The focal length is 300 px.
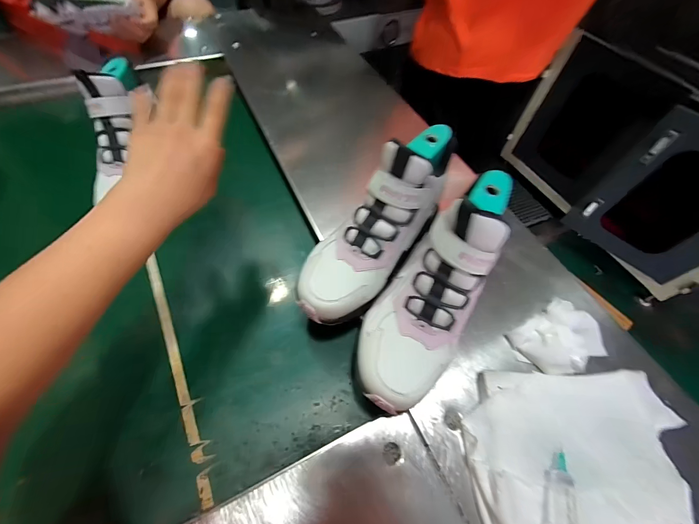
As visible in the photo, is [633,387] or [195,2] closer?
[633,387]

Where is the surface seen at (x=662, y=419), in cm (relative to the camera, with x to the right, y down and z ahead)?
(32.7, 16.5, 31.2)

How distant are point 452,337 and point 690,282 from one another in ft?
4.558

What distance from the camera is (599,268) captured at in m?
1.369

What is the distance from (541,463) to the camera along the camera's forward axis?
0.918 feet

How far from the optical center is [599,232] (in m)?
1.241

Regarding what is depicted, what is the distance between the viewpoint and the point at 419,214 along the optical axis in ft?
1.095

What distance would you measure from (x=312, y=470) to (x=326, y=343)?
13.4 cm

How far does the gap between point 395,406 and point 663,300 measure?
1.540 m

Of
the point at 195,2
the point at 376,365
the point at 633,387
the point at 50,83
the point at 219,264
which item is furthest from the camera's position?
the point at 195,2

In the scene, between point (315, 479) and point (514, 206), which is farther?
point (514, 206)

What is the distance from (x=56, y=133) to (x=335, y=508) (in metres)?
0.809

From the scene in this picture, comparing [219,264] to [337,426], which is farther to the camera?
[219,264]

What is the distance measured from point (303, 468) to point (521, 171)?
1.669 metres

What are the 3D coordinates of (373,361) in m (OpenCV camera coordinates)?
(0.023, 0.095, 0.285)

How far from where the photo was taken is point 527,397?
30.7 centimetres

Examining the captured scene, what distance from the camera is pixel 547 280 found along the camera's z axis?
434 mm

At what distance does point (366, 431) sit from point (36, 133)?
2.655ft

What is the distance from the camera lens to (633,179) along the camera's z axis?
1057 millimetres

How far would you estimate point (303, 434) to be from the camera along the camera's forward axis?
326 mm

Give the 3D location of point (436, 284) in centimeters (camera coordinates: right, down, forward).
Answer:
(8.2, 2.1, 28.1)

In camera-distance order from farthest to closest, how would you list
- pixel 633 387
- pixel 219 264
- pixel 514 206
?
pixel 514 206 → pixel 219 264 → pixel 633 387

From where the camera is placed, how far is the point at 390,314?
310 mm
